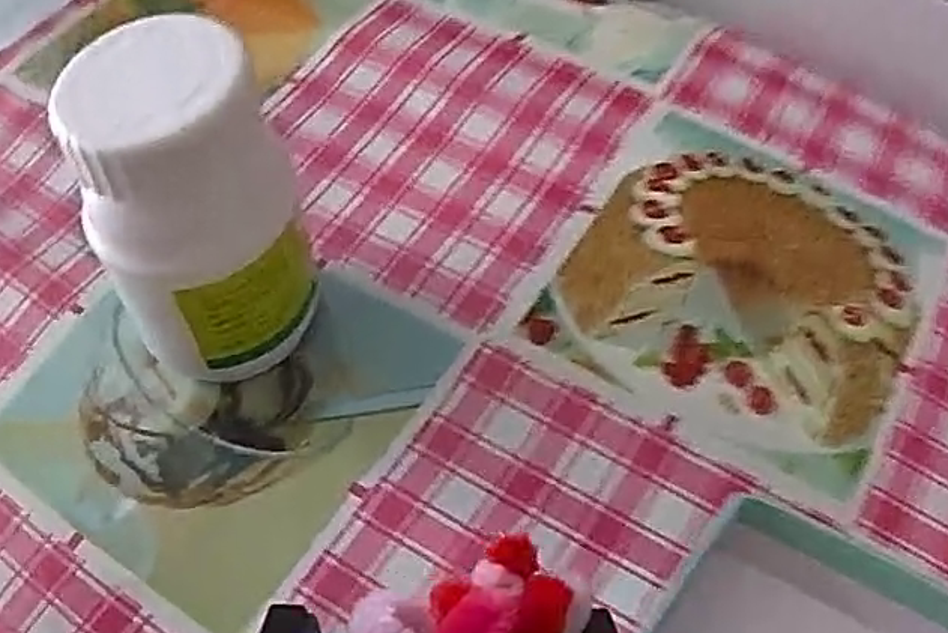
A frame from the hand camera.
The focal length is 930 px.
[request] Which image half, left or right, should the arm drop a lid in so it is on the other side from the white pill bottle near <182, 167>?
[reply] right
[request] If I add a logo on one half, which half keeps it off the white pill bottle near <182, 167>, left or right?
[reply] right
